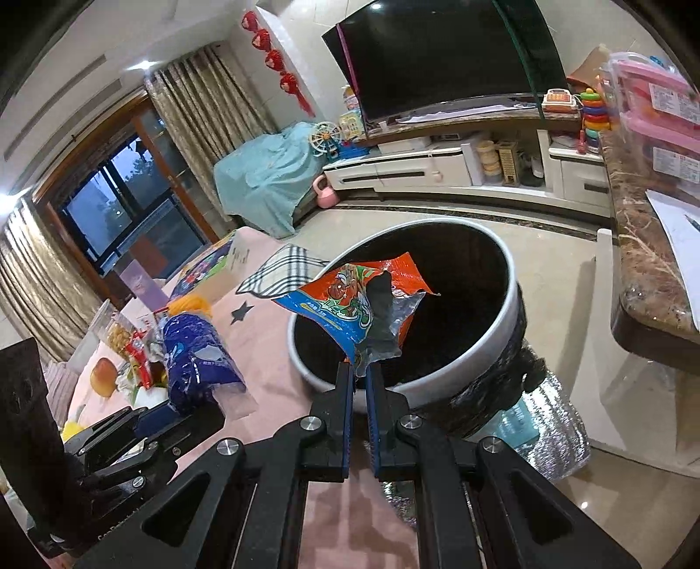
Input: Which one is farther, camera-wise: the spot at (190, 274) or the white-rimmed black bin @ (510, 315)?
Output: Probably the spot at (190, 274).
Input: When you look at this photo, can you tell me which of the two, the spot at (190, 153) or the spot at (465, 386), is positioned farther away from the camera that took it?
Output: The spot at (190, 153) is the farther one.
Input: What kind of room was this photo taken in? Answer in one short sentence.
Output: It was taken in a living room.
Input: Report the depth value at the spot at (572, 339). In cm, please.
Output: The camera is 55.2 centimetres from the spot at (572, 339).
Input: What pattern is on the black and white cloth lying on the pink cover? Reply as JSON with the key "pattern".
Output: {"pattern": "checked"}
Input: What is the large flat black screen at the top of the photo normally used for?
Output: Watching TV
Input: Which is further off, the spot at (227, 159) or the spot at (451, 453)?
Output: Farther: the spot at (227, 159)
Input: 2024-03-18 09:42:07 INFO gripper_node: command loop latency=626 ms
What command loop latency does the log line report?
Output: 626 ms
